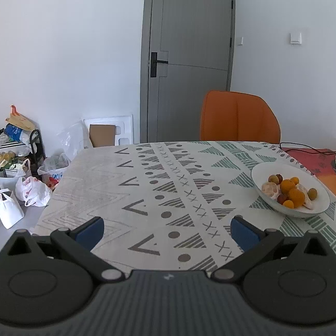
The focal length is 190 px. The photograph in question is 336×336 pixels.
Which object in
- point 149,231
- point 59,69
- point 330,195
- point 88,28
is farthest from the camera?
point 59,69

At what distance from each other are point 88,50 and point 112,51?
214 millimetres

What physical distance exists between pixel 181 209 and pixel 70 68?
5.419 feet

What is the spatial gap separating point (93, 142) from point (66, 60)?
0.81 meters

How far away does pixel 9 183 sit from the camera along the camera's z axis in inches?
45.71

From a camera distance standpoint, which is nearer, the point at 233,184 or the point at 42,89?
the point at 233,184

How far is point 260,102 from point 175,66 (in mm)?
961

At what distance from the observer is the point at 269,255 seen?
0.07 m

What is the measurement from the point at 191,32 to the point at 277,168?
158.2 cm

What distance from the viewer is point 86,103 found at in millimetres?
1553

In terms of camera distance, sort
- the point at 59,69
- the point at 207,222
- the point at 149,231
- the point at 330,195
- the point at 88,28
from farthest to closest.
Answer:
1. the point at 59,69
2. the point at 88,28
3. the point at 330,195
4. the point at 207,222
5. the point at 149,231

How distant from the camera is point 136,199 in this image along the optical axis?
355 mm

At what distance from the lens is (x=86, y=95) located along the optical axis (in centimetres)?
151.8

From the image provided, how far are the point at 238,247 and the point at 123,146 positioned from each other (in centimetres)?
44.4

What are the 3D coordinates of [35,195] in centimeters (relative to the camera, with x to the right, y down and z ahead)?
(-99.1, 20.0, 118.7)

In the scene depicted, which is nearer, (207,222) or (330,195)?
(207,222)

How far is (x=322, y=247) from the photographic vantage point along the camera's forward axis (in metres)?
0.06

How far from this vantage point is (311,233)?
2.90 inches

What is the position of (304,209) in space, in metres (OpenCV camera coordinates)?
(0.294, 0.088, 0.331)

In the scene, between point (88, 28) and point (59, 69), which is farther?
point (59, 69)

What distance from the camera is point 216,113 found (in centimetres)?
84.2

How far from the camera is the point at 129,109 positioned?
167.4cm

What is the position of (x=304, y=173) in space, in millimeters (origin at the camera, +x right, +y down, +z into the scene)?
(358, 12, 412)
